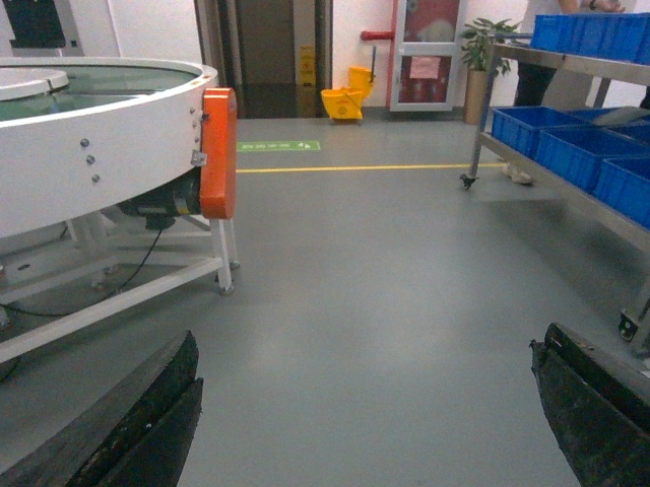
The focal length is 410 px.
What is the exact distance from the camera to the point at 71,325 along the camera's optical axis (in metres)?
1.334

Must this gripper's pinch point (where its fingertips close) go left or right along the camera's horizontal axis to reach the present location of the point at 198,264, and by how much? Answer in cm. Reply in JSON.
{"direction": "left", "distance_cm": 54.1}

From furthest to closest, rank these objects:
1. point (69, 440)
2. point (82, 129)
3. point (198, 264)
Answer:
1. point (198, 264)
2. point (82, 129)
3. point (69, 440)

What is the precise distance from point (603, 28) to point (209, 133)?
5.641ft

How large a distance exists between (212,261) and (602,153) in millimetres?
1922

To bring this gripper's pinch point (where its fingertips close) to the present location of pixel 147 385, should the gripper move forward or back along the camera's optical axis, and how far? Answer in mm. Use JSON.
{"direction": "back", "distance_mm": 22}

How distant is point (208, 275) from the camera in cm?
184.6

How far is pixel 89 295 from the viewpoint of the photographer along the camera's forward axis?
1.661m

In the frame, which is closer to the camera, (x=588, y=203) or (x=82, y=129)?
(x=82, y=129)

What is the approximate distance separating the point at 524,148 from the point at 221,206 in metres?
1.646

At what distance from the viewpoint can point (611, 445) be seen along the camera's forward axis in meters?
0.080

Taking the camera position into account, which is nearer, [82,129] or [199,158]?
[82,129]

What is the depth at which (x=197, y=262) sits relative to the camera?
1.658 metres

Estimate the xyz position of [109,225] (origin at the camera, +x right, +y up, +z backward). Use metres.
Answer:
(-1.039, 0.122, -1.891)

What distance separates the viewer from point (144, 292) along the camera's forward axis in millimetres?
1473

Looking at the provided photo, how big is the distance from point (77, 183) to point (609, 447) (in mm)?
1147

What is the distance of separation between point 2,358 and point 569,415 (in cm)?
154.9

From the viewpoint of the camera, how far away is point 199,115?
51.79 inches

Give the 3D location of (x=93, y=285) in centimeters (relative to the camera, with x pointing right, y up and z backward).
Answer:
(-100.4, -14.1, -170.9)

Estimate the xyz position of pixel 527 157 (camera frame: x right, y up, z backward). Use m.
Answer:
(1.013, 0.494, -2.128)

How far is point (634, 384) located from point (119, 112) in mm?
1184

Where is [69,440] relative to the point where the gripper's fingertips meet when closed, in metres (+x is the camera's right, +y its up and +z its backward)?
(-0.052, -0.008, 0.034)

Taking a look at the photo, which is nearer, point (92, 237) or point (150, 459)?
point (150, 459)

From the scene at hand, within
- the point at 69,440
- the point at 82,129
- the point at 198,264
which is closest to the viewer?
the point at 69,440

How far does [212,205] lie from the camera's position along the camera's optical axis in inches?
53.35

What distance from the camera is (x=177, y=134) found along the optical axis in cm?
121.6

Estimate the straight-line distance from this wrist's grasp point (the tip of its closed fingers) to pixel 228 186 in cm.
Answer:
134.6
